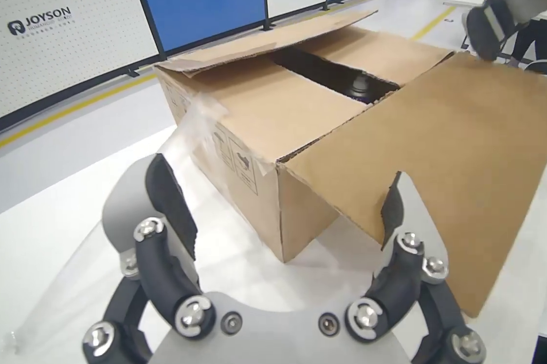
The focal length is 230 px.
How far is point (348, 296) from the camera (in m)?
0.235
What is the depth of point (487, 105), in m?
0.205
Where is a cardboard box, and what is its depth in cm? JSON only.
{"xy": [304, 152], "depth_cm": 15.5}
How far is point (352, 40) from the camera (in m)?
0.317
